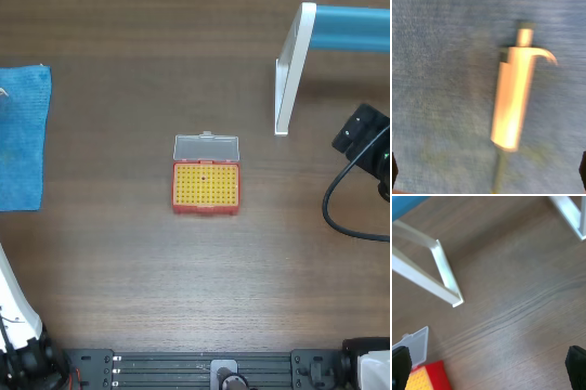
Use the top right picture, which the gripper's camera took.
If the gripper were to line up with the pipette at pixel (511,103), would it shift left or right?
right
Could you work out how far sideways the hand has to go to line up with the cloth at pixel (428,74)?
7.7 cm to the left
